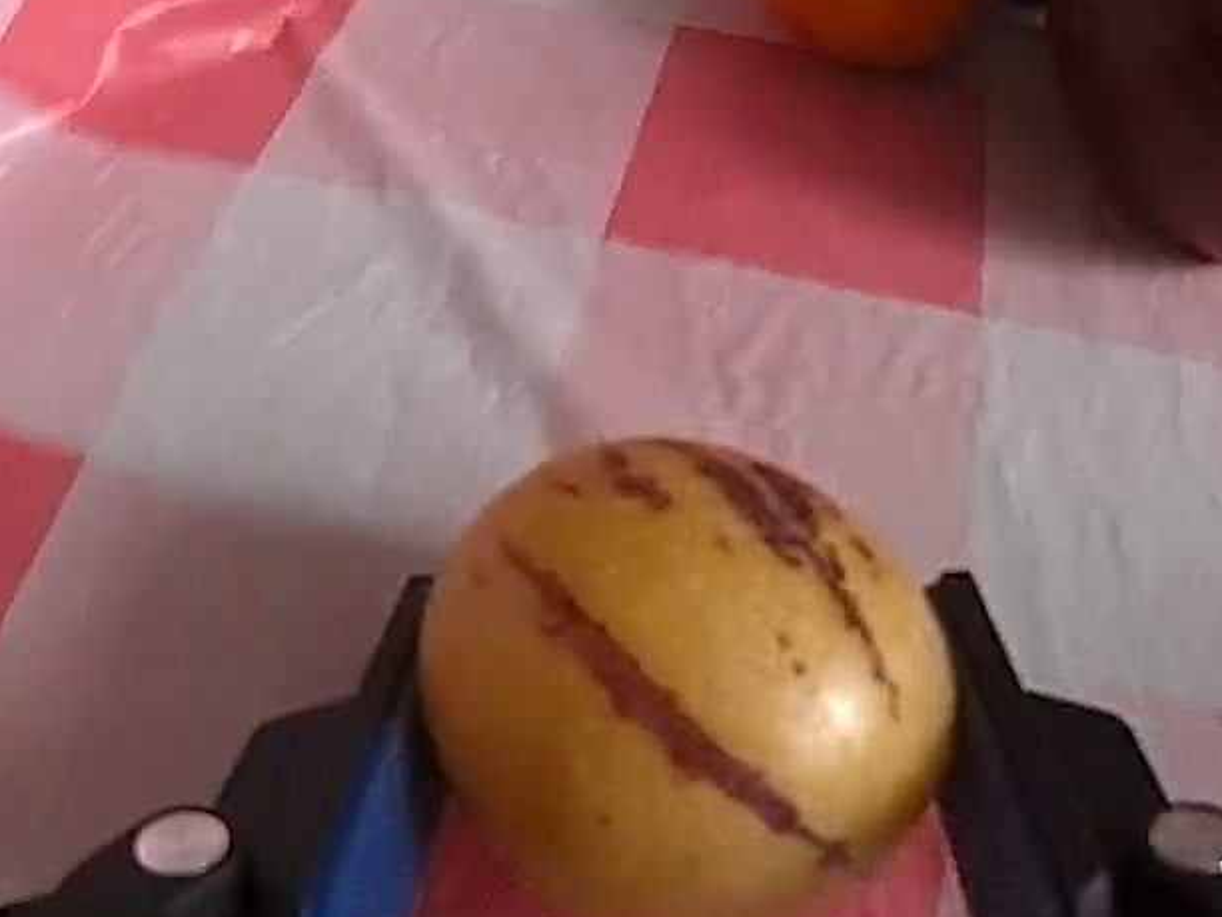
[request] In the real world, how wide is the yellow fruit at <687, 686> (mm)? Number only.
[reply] 42
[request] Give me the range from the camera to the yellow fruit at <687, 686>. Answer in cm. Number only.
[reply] 8.6
